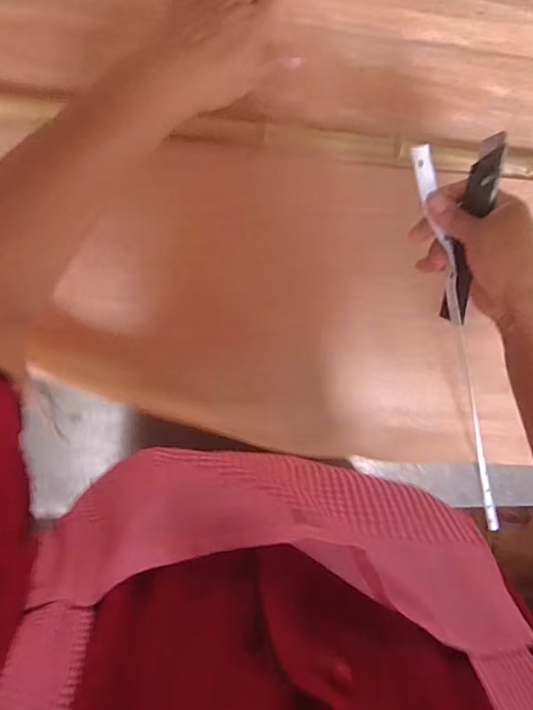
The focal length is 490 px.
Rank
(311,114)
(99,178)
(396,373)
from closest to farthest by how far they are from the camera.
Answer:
(99,178) → (311,114) → (396,373)

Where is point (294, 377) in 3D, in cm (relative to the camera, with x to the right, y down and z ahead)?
(2.8, 2.3, 50.0)

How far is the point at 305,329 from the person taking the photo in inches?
19.50

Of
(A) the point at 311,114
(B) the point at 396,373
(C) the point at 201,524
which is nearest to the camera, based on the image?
(C) the point at 201,524

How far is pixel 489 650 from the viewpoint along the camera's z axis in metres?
0.23

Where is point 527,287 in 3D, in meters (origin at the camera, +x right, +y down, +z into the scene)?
(0.186, -0.048, 0.351)

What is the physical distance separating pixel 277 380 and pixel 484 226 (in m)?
0.23

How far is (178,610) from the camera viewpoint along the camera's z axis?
21.8 cm

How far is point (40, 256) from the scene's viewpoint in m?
0.29

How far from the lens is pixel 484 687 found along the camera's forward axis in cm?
21.9

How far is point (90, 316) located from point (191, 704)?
362 mm

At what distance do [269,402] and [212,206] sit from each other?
0.20 meters

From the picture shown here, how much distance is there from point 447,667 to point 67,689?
16.4cm

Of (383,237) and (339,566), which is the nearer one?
(339,566)

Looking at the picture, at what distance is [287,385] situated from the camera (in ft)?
1.64

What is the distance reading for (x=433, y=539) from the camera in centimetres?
29.2

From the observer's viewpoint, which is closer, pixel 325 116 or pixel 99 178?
pixel 99 178

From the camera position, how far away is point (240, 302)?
0.48 metres

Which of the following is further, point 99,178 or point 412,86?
point 412,86

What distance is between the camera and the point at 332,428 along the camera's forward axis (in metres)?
0.52

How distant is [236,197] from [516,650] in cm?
39.0

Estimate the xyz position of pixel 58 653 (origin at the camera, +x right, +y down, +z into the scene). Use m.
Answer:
(-0.077, 0.111, 0.183)

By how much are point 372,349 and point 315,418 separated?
9.2 centimetres
